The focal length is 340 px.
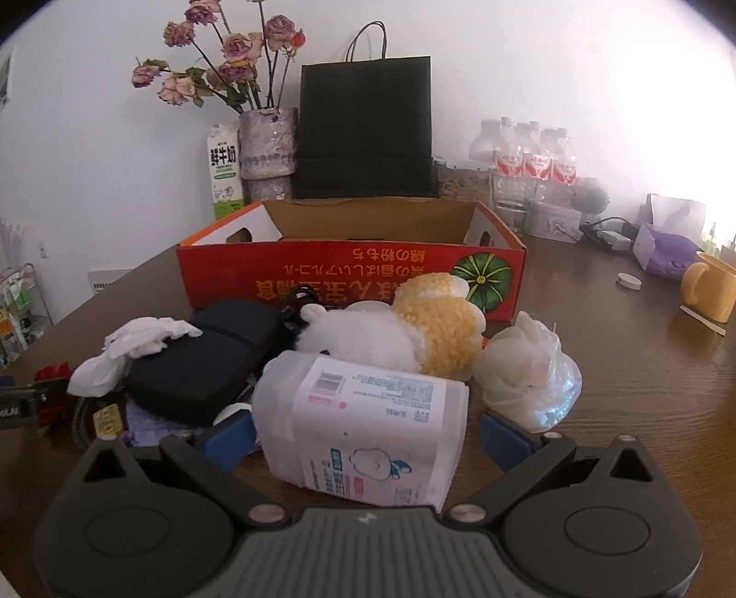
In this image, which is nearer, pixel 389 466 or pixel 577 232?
pixel 389 466

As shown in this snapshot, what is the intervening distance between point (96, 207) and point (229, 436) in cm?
124.0

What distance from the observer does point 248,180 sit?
25.98 inches

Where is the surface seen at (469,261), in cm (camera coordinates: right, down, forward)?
(8.3, -5.8, 27.1)

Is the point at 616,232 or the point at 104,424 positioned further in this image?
the point at 616,232

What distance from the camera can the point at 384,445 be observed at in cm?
11.8

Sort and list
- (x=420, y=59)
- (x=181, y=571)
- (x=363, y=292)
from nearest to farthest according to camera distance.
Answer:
1. (x=181, y=571)
2. (x=363, y=292)
3. (x=420, y=59)

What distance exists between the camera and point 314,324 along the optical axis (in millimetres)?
215

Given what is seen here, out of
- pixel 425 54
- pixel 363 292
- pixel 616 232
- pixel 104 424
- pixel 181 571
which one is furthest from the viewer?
pixel 616 232

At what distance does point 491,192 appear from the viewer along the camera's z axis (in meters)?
0.569

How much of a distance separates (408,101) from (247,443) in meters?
0.601

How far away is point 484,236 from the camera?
39.4 centimetres

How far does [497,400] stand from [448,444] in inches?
2.97

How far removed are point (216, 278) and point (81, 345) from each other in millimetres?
182

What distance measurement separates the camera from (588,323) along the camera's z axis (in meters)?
0.296

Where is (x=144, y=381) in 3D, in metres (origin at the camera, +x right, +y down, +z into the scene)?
(-0.130, 0.028, 0.167)

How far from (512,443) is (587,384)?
0.560 feet

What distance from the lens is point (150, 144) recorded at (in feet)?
2.335

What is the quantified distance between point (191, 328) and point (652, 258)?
64.3 centimetres

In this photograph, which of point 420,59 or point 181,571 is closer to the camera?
point 181,571

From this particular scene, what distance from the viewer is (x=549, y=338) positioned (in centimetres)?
16.3

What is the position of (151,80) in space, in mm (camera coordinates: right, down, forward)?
(-460, -533, 462)

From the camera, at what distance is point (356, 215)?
0.480 meters
